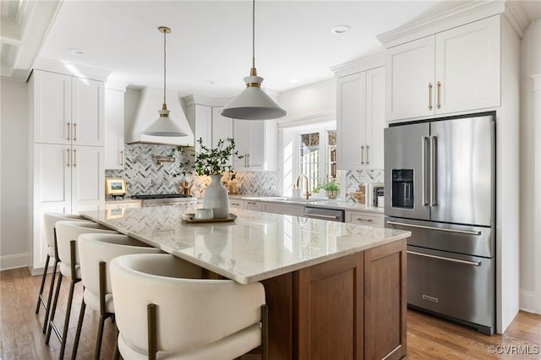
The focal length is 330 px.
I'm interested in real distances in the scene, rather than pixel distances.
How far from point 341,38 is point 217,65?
5.19 ft

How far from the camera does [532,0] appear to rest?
258cm

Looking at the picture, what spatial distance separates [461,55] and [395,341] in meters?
2.28

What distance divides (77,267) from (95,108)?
2.88m

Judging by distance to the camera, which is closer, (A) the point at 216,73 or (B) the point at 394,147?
(B) the point at 394,147

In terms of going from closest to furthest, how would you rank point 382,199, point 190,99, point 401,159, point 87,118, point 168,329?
point 168,329, point 401,159, point 382,199, point 87,118, point 190,99

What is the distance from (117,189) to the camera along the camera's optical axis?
15.9 ft

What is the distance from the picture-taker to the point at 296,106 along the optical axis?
17.1ft

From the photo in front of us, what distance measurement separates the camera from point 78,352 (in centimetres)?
224

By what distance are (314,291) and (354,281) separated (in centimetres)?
32

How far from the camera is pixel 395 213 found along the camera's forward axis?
3092 mm

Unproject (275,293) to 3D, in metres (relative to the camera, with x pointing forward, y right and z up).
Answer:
(1.46, 0.02, -0.50)

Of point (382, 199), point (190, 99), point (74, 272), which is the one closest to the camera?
point (74, 272)

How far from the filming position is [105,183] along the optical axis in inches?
189

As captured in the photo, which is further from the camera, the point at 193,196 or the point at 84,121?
the point at 193,196

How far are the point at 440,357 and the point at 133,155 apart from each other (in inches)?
189

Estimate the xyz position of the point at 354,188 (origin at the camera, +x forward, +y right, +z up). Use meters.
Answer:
(4.38, 1.11, -0.12)

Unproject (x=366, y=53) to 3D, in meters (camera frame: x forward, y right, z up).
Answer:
(3.72, 1.08, 1.42)

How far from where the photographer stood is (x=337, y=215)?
3.79 m

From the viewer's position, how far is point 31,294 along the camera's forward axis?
11.1 feet

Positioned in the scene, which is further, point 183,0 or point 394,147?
point 394,147

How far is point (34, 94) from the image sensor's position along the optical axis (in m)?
3.96

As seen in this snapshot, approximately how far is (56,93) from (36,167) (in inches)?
37.3
